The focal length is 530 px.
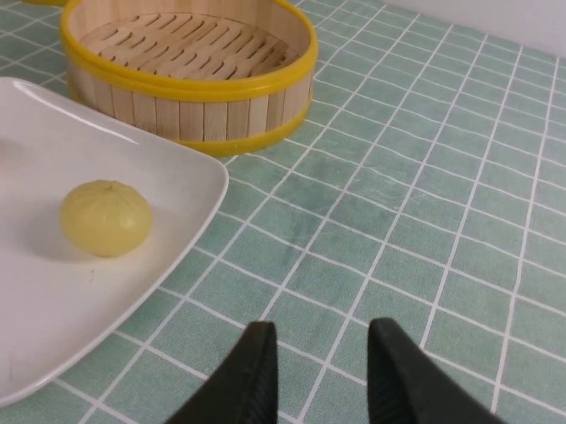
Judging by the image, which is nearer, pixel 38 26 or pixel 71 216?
pixel 71 216

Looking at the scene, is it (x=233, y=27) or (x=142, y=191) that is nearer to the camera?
(x=142, y=191)

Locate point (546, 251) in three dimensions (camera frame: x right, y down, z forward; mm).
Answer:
(204, 31, 410)

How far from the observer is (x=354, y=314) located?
34.3cm

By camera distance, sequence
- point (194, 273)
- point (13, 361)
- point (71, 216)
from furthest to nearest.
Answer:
point (194, 273), point (71, 216), point (13, 361)

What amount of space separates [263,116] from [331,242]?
12.7 cm

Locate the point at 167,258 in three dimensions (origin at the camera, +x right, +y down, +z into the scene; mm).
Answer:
(-75, 30, 348)

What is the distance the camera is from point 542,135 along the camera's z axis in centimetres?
54.0

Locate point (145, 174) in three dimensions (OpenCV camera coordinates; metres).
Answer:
(-0.104, -0.028, 0.411)

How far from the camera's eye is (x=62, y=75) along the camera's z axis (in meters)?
0.520

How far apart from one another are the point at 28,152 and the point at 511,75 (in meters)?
0.527

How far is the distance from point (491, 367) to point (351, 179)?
188 mm

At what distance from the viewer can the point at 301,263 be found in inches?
14.63

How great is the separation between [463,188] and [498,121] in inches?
5.38

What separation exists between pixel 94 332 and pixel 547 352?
277 millimetres

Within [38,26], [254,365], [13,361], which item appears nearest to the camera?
[254,365]

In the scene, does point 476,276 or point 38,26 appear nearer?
point 476,276

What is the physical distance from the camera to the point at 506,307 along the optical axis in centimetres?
36.3

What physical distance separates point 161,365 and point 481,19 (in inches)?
24.99

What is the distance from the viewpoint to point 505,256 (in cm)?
40.0

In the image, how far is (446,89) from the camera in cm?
58.9

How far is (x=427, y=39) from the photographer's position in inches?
26.86

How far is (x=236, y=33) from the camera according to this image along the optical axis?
0.565 metres
